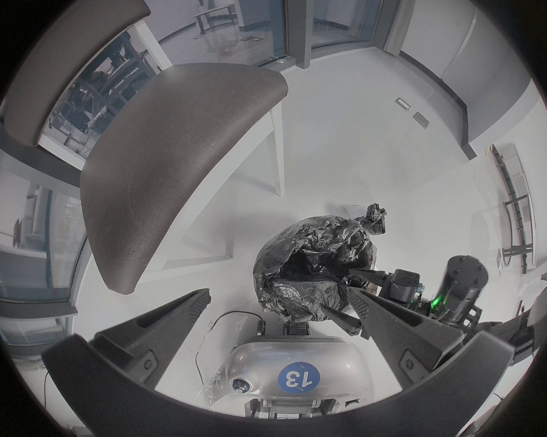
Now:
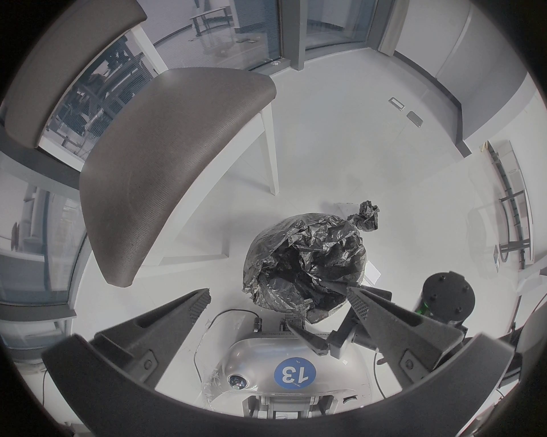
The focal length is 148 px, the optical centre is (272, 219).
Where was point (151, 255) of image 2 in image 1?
[154, 260]
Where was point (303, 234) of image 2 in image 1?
[309, 238]
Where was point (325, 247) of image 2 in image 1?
[332, 249]
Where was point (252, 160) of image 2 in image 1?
[257, 160]
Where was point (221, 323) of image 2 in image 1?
[223, 325]
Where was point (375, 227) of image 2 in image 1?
[383, 231]
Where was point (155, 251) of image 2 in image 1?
[159, 255]
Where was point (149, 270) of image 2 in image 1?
[152, 275]
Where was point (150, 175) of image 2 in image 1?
[153, 176]
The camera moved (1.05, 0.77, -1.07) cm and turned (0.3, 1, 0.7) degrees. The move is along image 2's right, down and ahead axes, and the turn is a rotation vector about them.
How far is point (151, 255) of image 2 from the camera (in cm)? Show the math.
Same point in image 1: (154, 260)
Lens distortion: too large to triangulate
Depth ≈ 18.5 cm
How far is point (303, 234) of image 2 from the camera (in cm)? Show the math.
Same point in image 1: (309, 238)
Lens distortion: small
With the camera's turn undone = (309, 238) rotated by (-0.3, -1, -0.7) degrees = (307, 238)
Disparity in x = 307 - 303 = 4 px, too small to triangulate
Depth ≈ 29.1 cm
